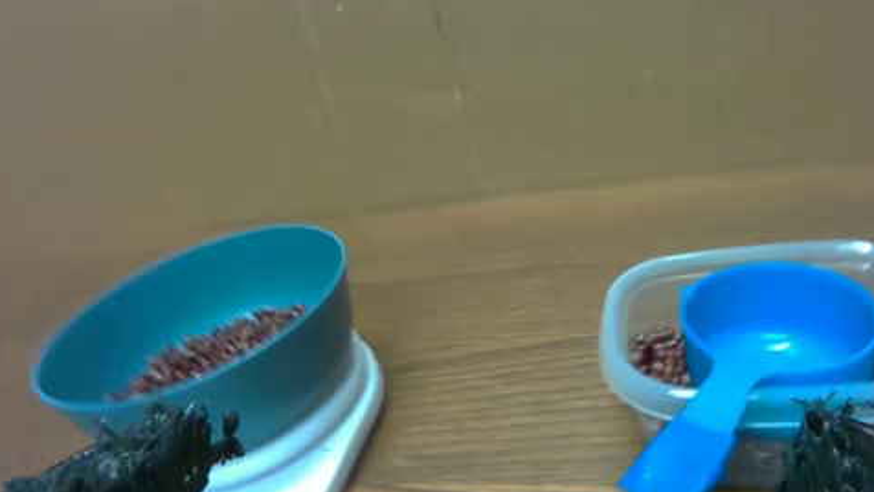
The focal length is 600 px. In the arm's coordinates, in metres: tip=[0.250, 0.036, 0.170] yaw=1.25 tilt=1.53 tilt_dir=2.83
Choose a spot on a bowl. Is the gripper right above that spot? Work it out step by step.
Bowl: at (272, 267)
Going straight down, the gripper lands: below the image
Gap right in the image: about -0.183 m
Gap up in the image: about 0.282 m
Image right, in the arm's axes = (cos(yaw), sin(yaw)) = (cos(1.25), sin(1.25)) = (0.315, 0.949)
Image up, in the arm's axes = (-sin(yaw), cos(yaw)) = (-0.949, 0.315)
Move = gap right * image right + gap up * image up = -0.183 * (0.315, 0.949) + 0.282 * (-0.949, 0.315) = (-0.325, -0.085) m
Goal = tip + move = (0.250, 0.036) + (-0.325, -0.085) = (-0.075, -0.049) m
Distance to move = sqrt((-0.325)^2 + (-0.085)^2) = 0.336 m
Lined up (within 0.02 m)? 0.336 >= 0.02, so no
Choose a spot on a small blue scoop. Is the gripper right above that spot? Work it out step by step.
Small blue scoop: at (786, 325)
Going straight down, the gripper lands: below the image
Gap right in the image: about 0.125 m
Gap up in the image: about 0.184 m
Image right, in the arm's axes = (cos(yaw), sin(yaw)) = (cos(1.25), sin(1.25)) = (0.315, 0.949)
Image up, in the arm's axes = (-sin(yaw), cos(yaw)) = (-0.949, 0.315)
Move = gap right * image right + gap up * image up = 0.125 * (0.315, 0.949) + 0.184 * (-0.949, 0.315) = (-0.135, 0.177) m
Goal = tip + move = (0.250, 0.036) + (-0.135, 0.177) = (0.115, 0.213) m
Distance to move = sqrt((-0.135)^2 + 0.177^2) = 0.223 m
Lined up (within 0.02 m)? 0.223 >= 0.02, so no
